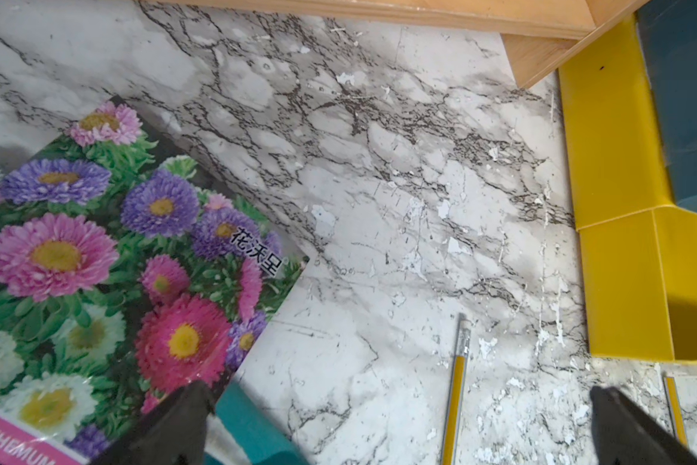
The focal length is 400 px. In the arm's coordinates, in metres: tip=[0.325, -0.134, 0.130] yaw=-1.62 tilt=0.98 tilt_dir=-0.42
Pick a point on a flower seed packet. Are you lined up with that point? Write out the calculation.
Flower seed packet: at (105, 284)
Where the gripper would land if lowered vertically: (278, 388)
Offset right in the image ≈ -0.075 m
Offset up in the image ≈ 0.035 m
Image right, in the arm's axes = (cos(yaw), sin(yaw)) = (cos(-1.62), sin(-1.62)) = (-0.049, -0.999)
Image up, in the arm's axes = (-sin(yaw), cos(yaw)) = (0.999, -0.049)
Move = offset right * image right + offset up * image up = -0.075 * (-0.049, -0.999) + 0.035 * (0.999, -0.049) = (0.039, 0.073) m
New position = tip + move = (0.325, -0.134) + (0.039, 0.073) = (0.364, -0.061) m
Distance to move = sqrt(0.039^2 + 0.073^2) = 0.083 m
Lined up (within 0.02 m)? 0.083 >= 0.02, so no
